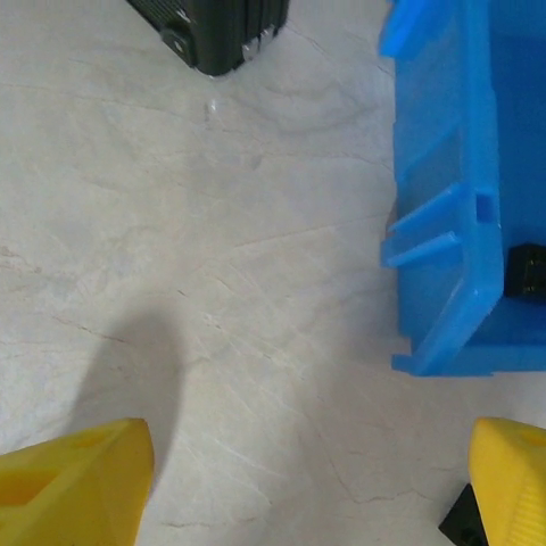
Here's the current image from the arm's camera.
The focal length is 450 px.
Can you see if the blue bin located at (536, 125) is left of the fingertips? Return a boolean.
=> False
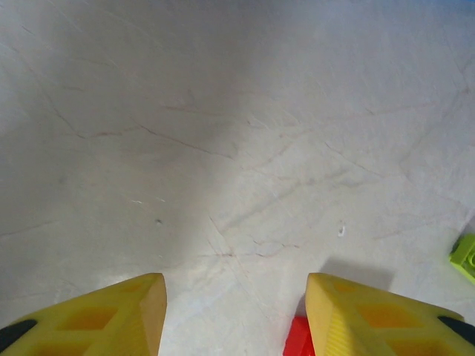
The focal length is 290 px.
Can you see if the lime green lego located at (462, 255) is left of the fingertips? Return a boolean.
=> False
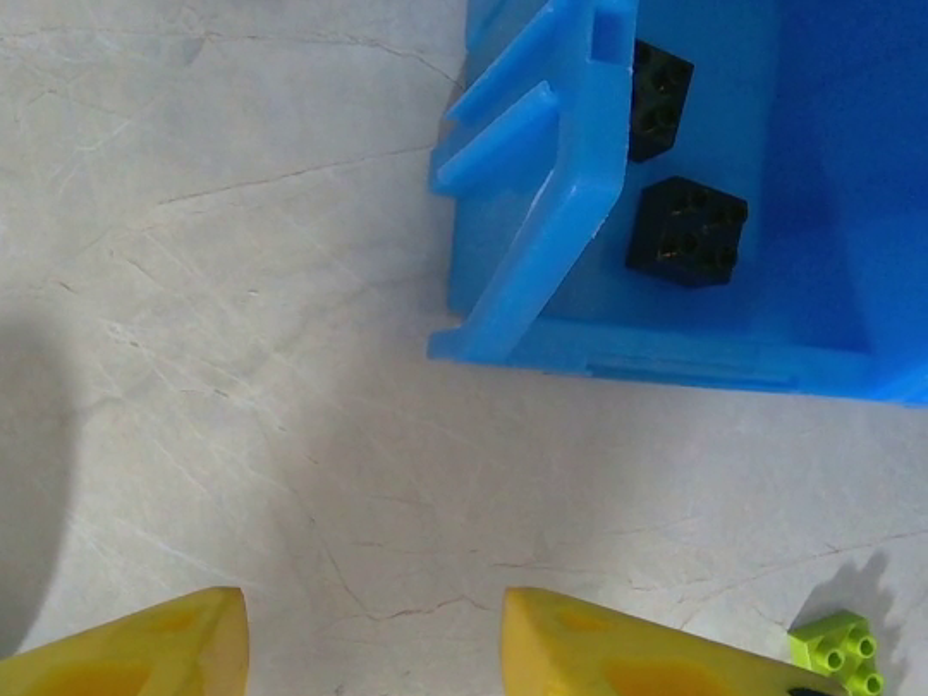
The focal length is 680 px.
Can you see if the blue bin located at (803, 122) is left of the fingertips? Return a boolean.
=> False
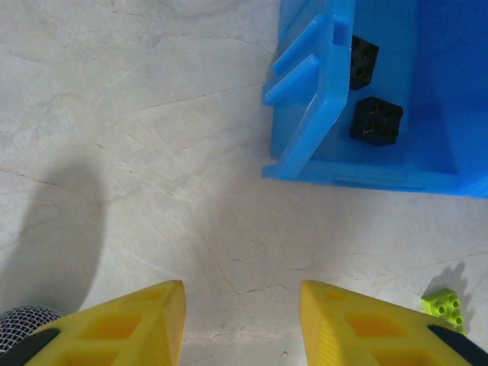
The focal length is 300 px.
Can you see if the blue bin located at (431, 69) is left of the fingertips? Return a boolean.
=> False
